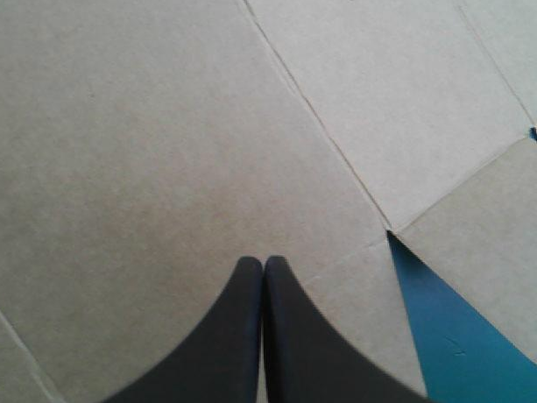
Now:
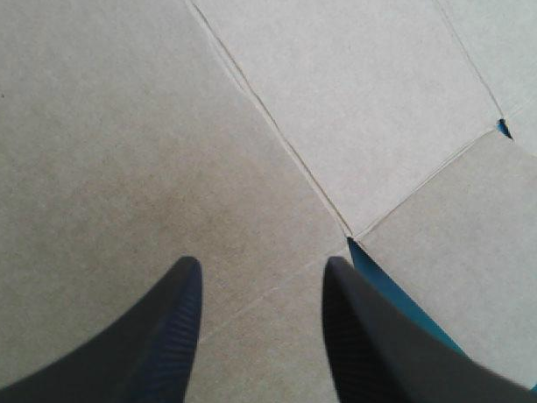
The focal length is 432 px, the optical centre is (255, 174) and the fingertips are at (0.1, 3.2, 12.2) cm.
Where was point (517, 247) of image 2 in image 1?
out of view
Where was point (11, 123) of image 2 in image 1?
[97, 119]
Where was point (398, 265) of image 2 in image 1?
[435, 256]
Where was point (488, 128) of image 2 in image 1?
[520, 135]
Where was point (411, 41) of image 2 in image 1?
[445, 56]
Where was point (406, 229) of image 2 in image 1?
[444, 223]
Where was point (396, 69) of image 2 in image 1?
[432, 80]
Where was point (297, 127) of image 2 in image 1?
[341, 127]
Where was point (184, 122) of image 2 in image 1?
[241, 120]
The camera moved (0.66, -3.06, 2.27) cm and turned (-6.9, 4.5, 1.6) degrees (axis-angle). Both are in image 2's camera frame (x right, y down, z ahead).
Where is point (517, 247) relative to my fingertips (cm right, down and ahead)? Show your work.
Same point in image 1: out of view, so can't triangulate
Depth by eye ≈ 19.0 cm
Right of the camera = (x - centre x) * depth / focal length = (517 - 255) * 19.0 / 432 = 11.5 cm
Down from the camera = (y - centre y) * depth / focal length = (247 - 174) * 19.0 / 432 = 3.2 cm
From the fingertips = (right, down, depth) - fingertips = (11.5, 3.2, 19.0) - (0.1, 3.2, 12.2) = (11.4, 0.0, 6.8) cm
Would the fingertips close on that exact spot? no
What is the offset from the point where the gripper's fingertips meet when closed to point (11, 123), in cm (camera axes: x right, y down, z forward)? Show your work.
Same point in image 1: (97, 119)
Lens distortion: small
Without the rotation = (97, 119) rotated by (6.9, -4.5, -1.6) degrees = (51, 67)
Disparity in y = 67 - 123 = -56 px
Pixels from centre = 67 - 174 = -107 px
Depth = (focal length * move down - pixels from centre * move ahead) / disparity = (432 * (-3.06) - (-107) * 2.27) / (-56) = (-1321.92 - (-242.89)) / (-56) = -1079.03 / (-56) = 19.3 cm
Right of the camera = (x - centre x) * depth / focal length = (11 - 255) * 19.3 / 432 = -10.9 cm
Down from the camera = (y - centre y) * depth / focal length = (123 - 174) * 19.3 / 432 = -2.3 cm
From the fingertips = (right, down, depth) - fingertips = (-10.9, -2.3, 19.3) - (0.1, 3.2, 12.2) = (-11.0, -5.5, 7.1) cm
Would the fingertips close on that exact spot? no
